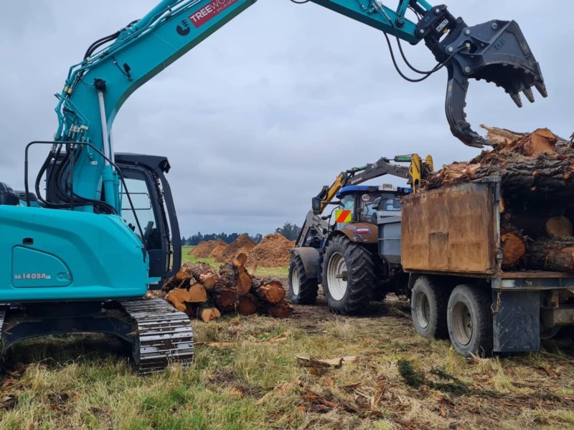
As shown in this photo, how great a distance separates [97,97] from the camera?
233 inches

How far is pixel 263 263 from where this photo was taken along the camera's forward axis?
27.5m

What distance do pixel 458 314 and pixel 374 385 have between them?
2.03 meters

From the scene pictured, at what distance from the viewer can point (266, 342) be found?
6.52 meters

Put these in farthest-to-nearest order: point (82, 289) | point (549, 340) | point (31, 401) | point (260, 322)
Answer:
point (260, 322) → point (549, 340) → point (82, 289) → point (31, 401)

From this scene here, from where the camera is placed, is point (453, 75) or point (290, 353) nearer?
point (290, 353)

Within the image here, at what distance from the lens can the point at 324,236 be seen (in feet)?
37.6

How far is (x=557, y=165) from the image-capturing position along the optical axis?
530cm

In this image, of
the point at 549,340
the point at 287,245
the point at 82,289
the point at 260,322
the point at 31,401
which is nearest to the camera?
the point at 31,401

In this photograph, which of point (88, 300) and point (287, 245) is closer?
point (88, 300)

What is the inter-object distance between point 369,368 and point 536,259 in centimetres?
216

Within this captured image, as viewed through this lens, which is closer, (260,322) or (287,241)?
(260,322)

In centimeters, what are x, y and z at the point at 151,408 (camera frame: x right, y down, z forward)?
(-100, 143, 398)

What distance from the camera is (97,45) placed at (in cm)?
613

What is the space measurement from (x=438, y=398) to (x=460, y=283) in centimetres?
245

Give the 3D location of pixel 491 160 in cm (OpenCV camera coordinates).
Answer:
(231, -61, 608)

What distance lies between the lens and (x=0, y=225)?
15.7ft

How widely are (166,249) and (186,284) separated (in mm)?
2860

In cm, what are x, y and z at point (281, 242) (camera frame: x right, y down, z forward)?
(-29, 150, 2927)

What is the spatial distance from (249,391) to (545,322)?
127 inches

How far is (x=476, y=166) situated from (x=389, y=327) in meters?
2.98

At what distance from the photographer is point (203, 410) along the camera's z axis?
12.8 feet

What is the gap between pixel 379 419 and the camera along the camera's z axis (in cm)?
381
